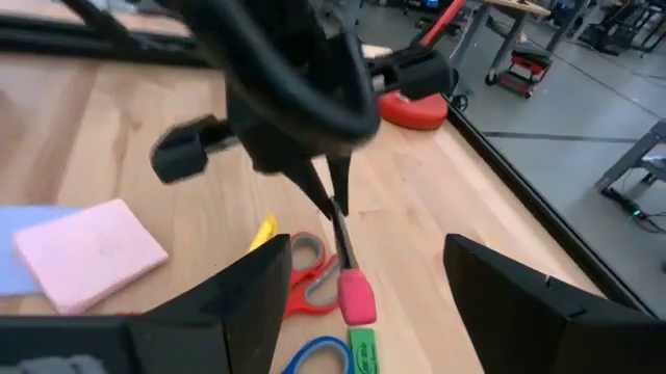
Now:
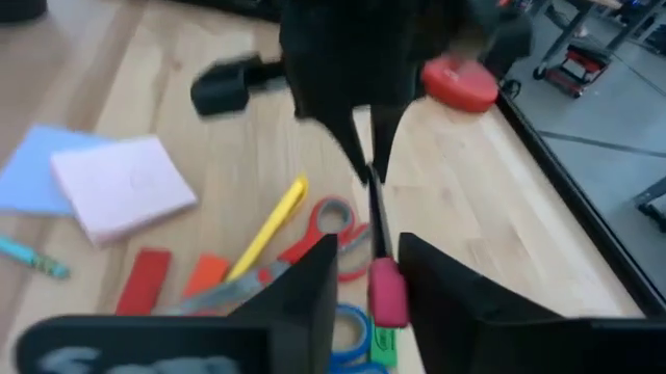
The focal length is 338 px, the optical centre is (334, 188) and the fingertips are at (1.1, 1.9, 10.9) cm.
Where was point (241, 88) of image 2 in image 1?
[199, 151]
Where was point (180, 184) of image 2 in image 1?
[149, 243]
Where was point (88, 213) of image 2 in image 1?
[55, 287]
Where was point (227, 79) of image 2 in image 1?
[184, 144]
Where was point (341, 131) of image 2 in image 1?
[298, 176]
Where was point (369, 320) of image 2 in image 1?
[350, 348]
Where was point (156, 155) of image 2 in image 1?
[122, 217]
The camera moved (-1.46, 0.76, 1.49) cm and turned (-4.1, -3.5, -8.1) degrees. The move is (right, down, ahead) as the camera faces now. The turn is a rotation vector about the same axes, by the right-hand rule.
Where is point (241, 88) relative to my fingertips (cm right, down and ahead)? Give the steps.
Same point in image 1: (199, 151)
Lens distortion: small
With the camera's turn undone = (199, 151) rotated by (4.1, 3.5, 8.1) degrees = (229, 110)
Disparity in y = 110 − 88 = 22 px
Pixels from centre = 110 − 188 = -78 px
Depth = (focal length × move down − pixels from centre × move ahead) / disparity = (338 × 0.76 − (-78) × 1.49) / 22 = (256.88 − (-116.22)) / 22 = 373.1 / 22 = 17.0 cm
Right of the camera = (x − centre x) × depth / focal length = (241 − 334) × 17.0 / 338 = -4.7 cm
Down from the camera = (y − centre y) × depth / focal length = (88 − 188) × 17.0 / 338 = -5.0 cm
From the fingertips = (right, down, depth) − fingertips = (-4.7, -5.0, 17.0) − (1.1, 1.9, 10.9) = (-5.8, -6.9, 6.1) cm
Between the fingers? no
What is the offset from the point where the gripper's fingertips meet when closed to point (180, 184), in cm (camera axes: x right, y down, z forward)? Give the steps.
Same point in image 1: (149, 243)
Lens distortion: small
With the camera's turn undone = (149, 243) rotated by (4.1, 3.5, 8.1) degrees = (172, 193)
Disparity in y = 193 − 184 = 9 px, too small to triangulate
Estimated depth ≈ 27.1 cm
Right of the camera ≈ -12.5 cm
Down from the camera ≈ -0.3 cm
From the fingertips = (right, down, depth) − fingertips = (-12.5, -0.3, 27.1) − (1.1, 1.9, 10.9) = (-13.6, -2.2, 16.2) cm
Between the fingers? no
